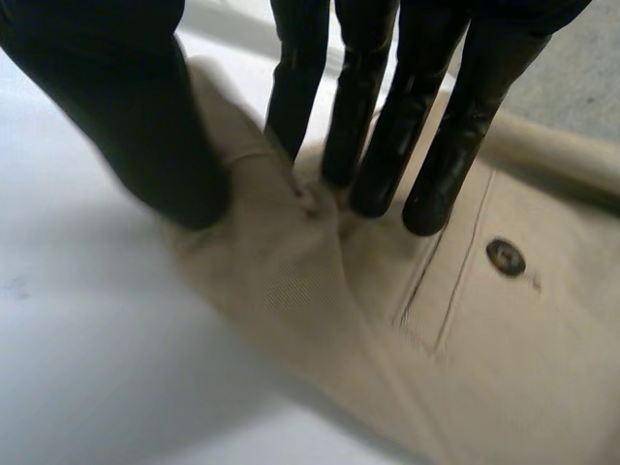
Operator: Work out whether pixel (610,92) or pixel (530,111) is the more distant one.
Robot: pixel (530,111)
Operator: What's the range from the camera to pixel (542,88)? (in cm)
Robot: 66.5
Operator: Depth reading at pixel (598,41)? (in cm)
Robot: 60.1
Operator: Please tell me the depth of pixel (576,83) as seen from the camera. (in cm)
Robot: 62.3
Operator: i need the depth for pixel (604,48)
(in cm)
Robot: 59.4
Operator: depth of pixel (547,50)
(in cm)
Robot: 66.0
